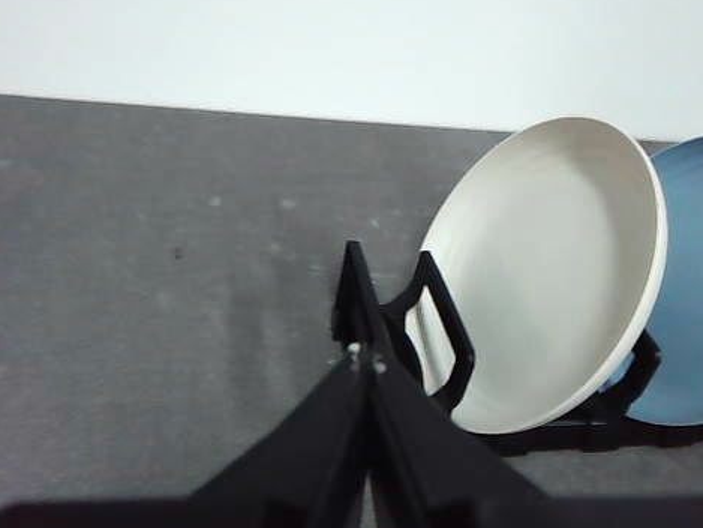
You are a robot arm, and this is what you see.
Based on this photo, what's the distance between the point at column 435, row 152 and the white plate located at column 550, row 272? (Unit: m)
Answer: ~0.375m
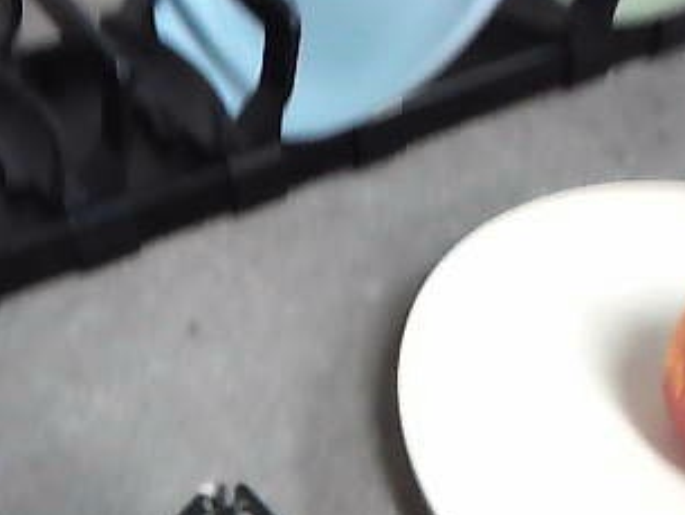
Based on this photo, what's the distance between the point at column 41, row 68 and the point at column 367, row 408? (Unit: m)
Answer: ~0.200m
